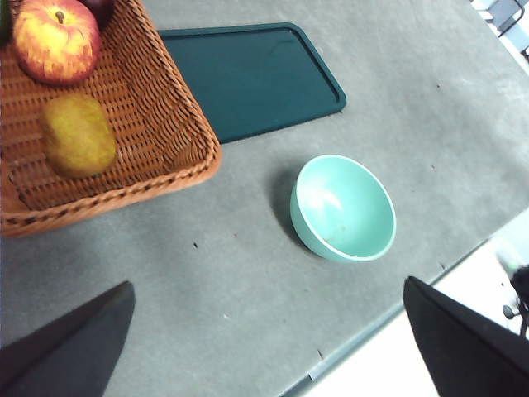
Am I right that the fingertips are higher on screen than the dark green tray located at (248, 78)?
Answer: No.
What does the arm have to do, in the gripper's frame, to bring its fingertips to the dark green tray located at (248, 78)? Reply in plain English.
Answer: Move 3.0 centimetres left, 4.6 centimetres up and 40.8 centimetres forward.
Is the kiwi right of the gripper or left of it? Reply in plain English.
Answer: It's left for the kiwi.
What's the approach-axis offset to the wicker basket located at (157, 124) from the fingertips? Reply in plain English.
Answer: 27.6 centimetres along the approach axis.
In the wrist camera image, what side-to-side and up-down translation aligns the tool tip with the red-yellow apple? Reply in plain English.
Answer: 17.9 centimetres left and 8.6 centimetres up.
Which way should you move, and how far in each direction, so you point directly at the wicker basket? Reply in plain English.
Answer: Adjust 11.5 centimetres left and 0.9 centimetres up.
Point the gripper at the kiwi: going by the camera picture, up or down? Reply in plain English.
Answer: It's up.
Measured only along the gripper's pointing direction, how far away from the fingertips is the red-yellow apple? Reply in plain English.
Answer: I'd say 23.4 centimetres.
